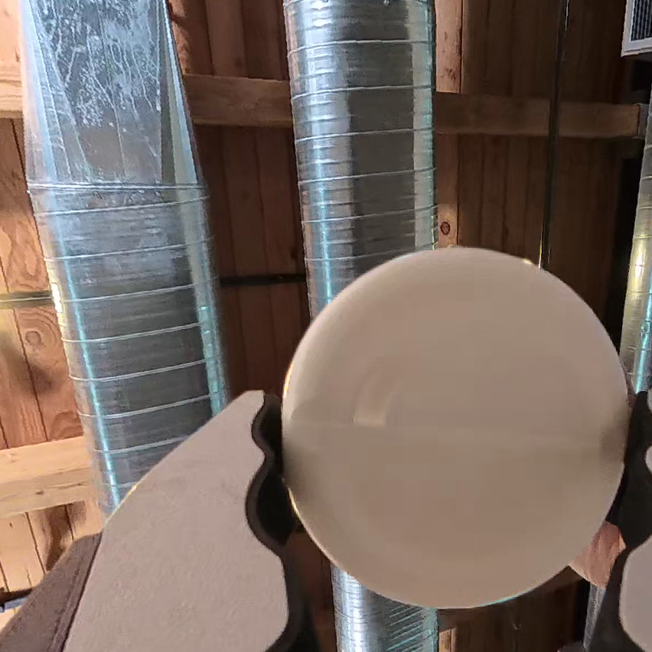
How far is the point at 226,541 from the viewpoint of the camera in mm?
87

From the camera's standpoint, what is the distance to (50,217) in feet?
6.422

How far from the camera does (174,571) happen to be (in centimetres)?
8.3

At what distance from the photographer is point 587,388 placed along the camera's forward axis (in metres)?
0.115
